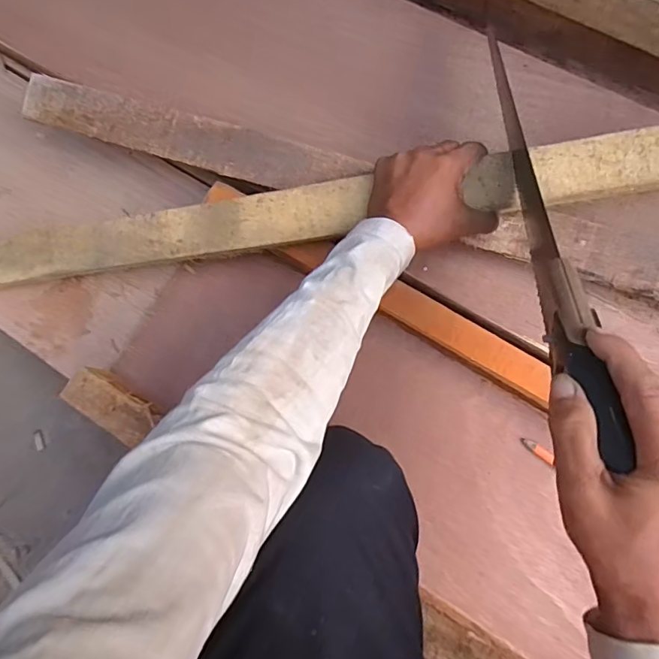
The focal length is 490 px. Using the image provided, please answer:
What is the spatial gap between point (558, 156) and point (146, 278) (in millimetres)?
499

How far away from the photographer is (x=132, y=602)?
0.22 metres

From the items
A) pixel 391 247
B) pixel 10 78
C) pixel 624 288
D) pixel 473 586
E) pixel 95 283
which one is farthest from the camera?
pixel 10 78

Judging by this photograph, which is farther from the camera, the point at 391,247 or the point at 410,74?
the point at 410,74

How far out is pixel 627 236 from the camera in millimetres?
471

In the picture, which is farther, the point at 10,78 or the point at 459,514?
the point at 10,78

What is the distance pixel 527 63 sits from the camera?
55.0 cm

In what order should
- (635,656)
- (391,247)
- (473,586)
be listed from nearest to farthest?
1. (635,656)
2. (391,247)
3. (473,586)

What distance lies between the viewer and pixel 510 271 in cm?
53.2

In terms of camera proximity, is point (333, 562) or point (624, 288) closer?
point (333, 562)

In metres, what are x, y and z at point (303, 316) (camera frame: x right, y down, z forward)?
(-0.019, -0.012, 0.374)

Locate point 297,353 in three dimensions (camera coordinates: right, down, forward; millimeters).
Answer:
(-22, 15, 358)

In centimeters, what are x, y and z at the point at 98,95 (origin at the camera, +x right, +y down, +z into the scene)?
(-27.8, -28.4, 57.4)

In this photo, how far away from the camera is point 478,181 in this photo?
18.17 inches

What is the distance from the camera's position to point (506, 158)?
1.492ft

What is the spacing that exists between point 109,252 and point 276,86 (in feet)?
0.90

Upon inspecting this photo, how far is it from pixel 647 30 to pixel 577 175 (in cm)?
19.9

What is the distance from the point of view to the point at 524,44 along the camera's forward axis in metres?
0.62

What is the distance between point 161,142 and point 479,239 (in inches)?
15.13

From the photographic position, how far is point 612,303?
514 mm

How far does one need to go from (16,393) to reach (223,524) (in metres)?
0.61

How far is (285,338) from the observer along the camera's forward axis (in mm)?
361

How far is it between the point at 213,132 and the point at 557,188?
37.7cm
